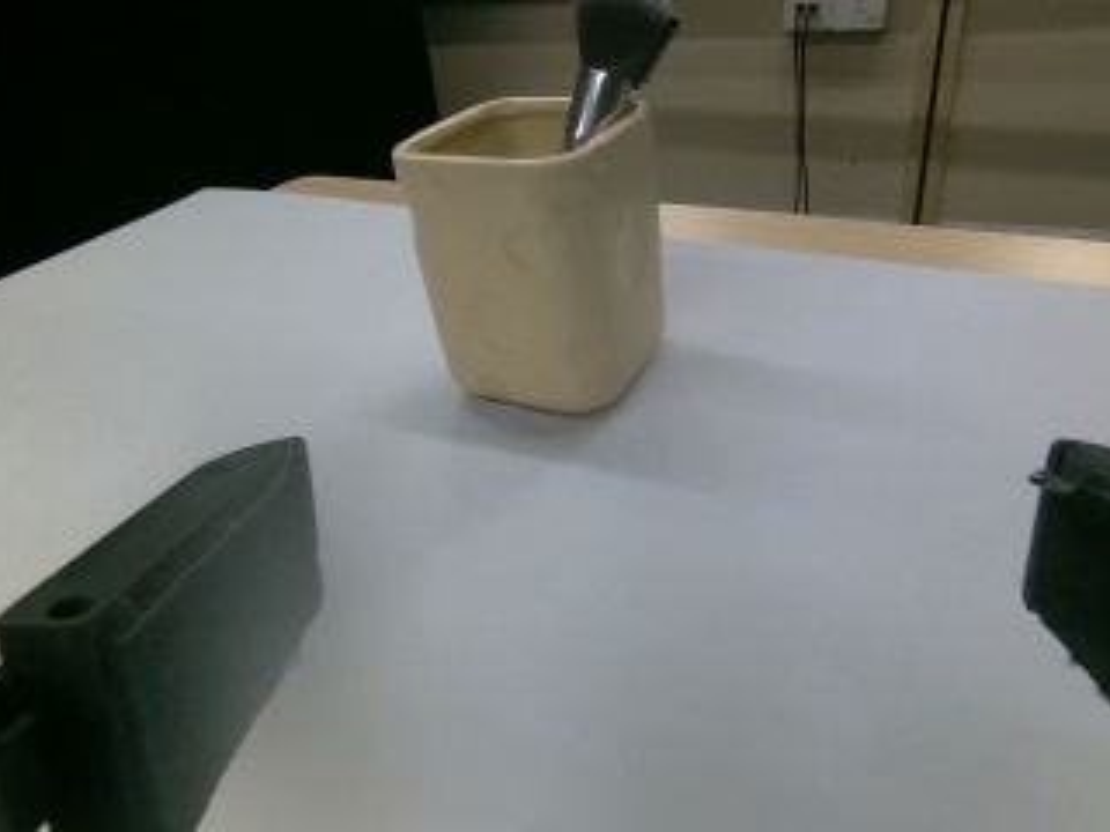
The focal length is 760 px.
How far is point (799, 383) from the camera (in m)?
0.32
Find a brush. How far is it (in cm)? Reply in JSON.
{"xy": [615, 60], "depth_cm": 27.4}
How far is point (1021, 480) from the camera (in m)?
0.26
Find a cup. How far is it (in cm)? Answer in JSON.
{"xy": [535, 254], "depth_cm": 26.4}
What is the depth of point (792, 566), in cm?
23.7
